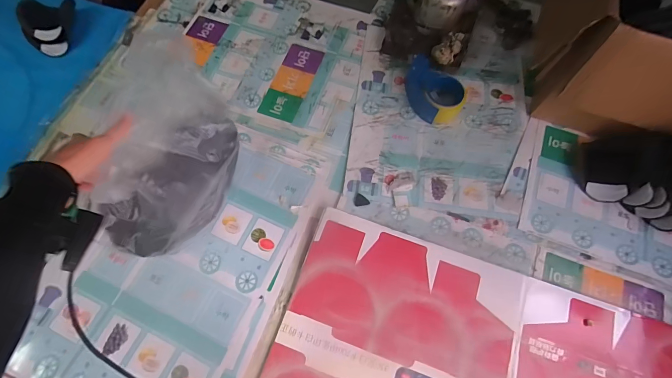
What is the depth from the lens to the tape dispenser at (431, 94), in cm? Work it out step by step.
Edge pixels: (406, 72), (460, 110)
Physical size across the line of sight ≈ 14.8 cm
Size in the image = √((460 − 406)² + (110 − 72)²) = 66 px
Focal length ≈ 330 px
Depth = focal length × physical size ÷ size in the image = 330 × 14.8 ÷ 66 = 74.0 cm
